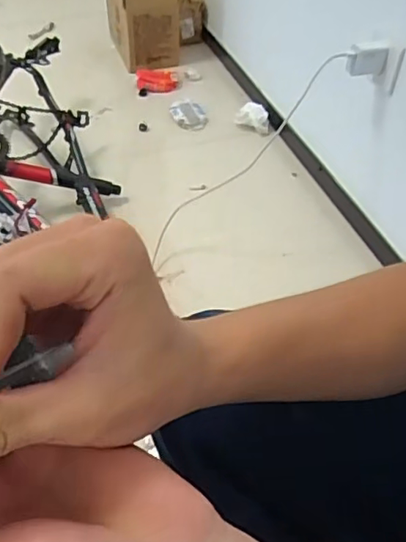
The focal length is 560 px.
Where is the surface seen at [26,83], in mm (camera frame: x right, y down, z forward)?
(-398, -422, 1244)

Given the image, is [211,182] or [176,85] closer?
[211,182]

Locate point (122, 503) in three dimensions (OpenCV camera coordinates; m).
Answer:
(-0.027, 0.079, 0.193)

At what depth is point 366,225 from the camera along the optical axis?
118.3 centimetres

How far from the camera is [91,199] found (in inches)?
41.99

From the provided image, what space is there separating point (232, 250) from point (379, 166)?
0.33m

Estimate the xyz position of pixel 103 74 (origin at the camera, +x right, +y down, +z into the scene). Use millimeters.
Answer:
(-277, -549, 1544)

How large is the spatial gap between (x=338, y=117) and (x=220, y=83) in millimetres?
637

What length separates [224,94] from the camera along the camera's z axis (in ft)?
5.00

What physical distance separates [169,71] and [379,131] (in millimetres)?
701

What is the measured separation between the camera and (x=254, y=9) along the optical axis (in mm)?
1618

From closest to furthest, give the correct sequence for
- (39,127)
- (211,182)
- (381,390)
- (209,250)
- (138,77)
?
1. (381,390)
2. (209,250)
3. (211,182)
4. (39,127)
5. (138,77)

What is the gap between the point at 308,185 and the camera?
124.1 centimetres

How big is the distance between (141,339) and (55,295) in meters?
0.04

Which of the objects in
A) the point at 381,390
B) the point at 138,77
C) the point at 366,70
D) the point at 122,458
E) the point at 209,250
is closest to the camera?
the point at 122,458

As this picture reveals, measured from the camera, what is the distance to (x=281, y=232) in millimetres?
1132

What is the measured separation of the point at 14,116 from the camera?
51.90 inches

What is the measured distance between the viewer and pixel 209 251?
3.558ft

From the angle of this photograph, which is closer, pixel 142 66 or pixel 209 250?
pixel 209 250

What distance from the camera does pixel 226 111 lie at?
4.703ft

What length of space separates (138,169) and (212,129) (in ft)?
0.79

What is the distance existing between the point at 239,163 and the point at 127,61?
1.825 ft

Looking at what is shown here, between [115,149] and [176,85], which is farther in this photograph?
[176,85]
